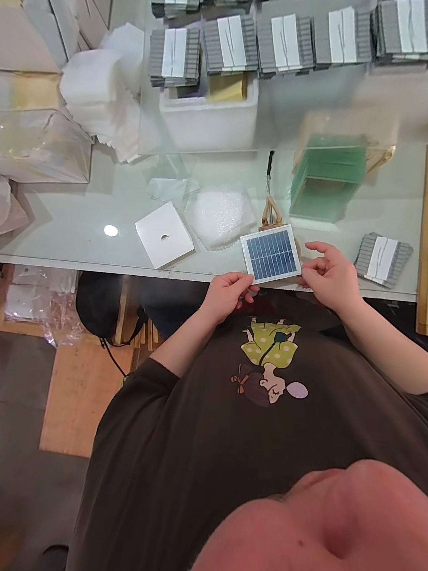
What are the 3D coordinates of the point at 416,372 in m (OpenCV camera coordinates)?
(0.293, 0.126, 0.288)

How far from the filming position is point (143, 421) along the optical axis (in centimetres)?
24.6

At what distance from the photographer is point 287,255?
0.369m

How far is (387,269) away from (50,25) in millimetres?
729

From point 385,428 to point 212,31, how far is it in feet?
1.919

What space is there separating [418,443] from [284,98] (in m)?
0.582

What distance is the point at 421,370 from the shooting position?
0.288 m

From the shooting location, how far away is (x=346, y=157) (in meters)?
0.310

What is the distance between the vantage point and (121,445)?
0.227m

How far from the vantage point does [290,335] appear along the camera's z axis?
13.03 inches

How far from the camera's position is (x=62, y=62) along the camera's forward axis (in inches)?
14.46

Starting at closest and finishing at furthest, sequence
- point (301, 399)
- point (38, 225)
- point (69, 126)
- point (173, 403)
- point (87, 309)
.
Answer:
1. point (301, 399)
2. point (173, 403)
3. point (69, 126)
4. point (38, 225)
5. point (87, 309)

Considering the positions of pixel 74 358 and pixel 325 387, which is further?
pixel 74 358

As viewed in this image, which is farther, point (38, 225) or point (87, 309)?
point (87, 309)

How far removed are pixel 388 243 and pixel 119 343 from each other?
74.7 centimetres

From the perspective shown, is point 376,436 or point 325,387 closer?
point 376,436

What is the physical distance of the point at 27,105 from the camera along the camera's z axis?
38.4 cm

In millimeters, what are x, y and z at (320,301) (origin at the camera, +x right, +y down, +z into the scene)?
(175, 25, 325)

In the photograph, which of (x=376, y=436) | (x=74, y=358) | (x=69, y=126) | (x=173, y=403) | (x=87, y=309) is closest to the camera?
(x=376, y=436)

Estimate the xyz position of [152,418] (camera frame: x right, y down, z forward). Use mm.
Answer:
(-76, 164, 246)

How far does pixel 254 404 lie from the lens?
9.39 inches

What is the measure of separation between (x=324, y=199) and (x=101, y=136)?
1.584 ft

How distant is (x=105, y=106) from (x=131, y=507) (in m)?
0.577
